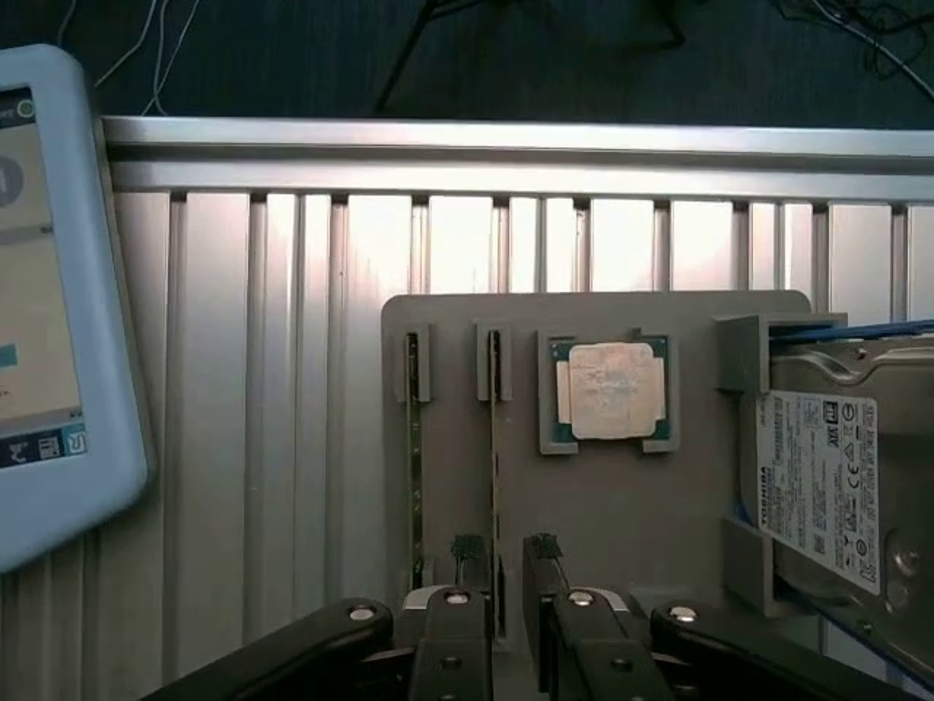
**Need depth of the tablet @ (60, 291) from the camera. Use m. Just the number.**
0.249

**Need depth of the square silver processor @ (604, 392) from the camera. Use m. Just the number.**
0.260

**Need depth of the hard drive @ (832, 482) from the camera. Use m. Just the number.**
0.199

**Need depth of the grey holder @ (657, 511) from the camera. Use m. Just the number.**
0.273

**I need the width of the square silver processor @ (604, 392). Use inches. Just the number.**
1.7

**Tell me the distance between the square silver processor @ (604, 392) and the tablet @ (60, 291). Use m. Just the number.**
0.245

